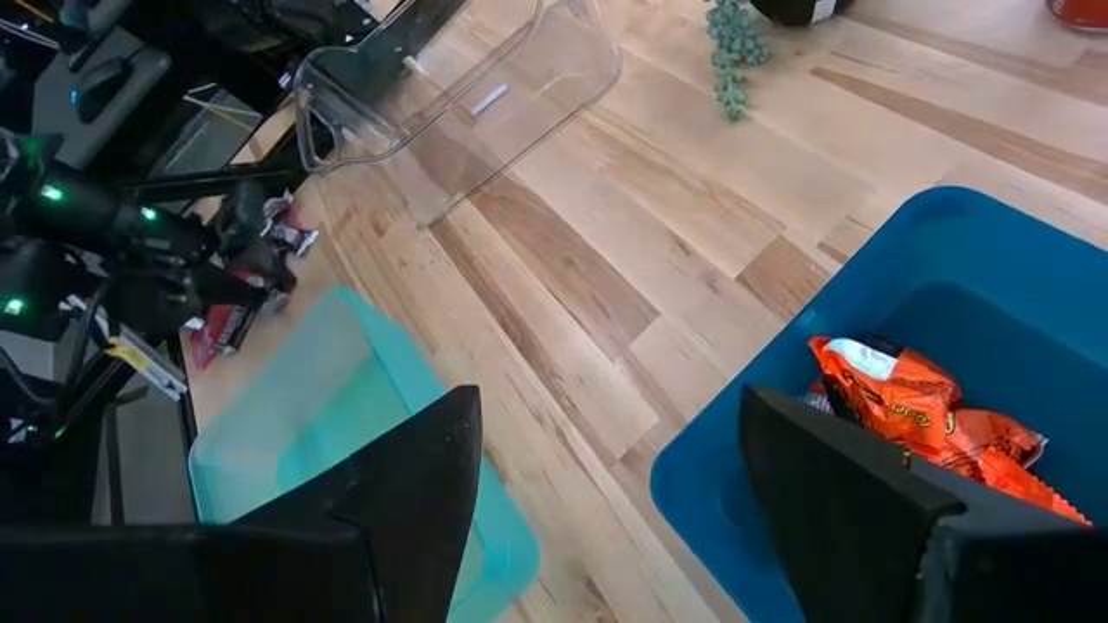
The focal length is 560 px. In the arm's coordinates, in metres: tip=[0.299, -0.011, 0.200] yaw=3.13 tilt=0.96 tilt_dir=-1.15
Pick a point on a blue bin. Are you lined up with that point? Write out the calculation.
Blue bin: at (970, 329)
Spot straight below the gripper: (812, 521)
Gap right in the picture ≈ 0.087 m
Gap up in the picture ≈ 0.081 m
Picture right, in the arm's axes = (cos(yaw), sin(yaw)) = (cos(3.13), sin(3.13)) = (-1.000, 0.012)
Picture up, in the arm's axes = (-sin(yaw), cos(yaw)) = (-0.012, -1.000)
Move = gap right · picture right + gap up · picture up = 0.087 · (-1.000, 0.012) + 0.081 · (-0.012, -1.000) = (-0.088, -0.080) m
Target = tip + move = (0.299, -0.011) + (-0.088, -0.080) = (0.211, -0.091) m
Distance to move = √((-0.088)² + (-0.080)²) = 0.119 m
Lined up (within 0.02 m)? 0.119 ≥ 0.02, so no
